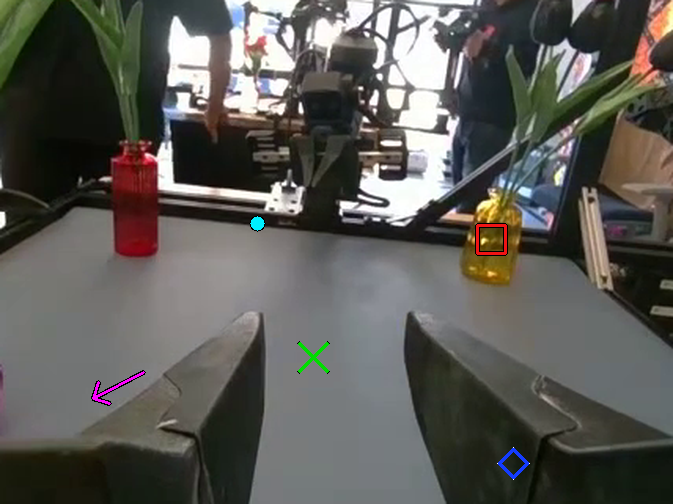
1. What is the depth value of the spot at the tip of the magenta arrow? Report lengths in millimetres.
About 343 mm.
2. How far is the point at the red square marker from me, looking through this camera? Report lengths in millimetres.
About 638 mm.
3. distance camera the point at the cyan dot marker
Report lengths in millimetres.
About 751 mm.
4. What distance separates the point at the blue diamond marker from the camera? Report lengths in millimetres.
About 67 mm.
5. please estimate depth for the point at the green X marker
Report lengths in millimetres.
About 435 mm.
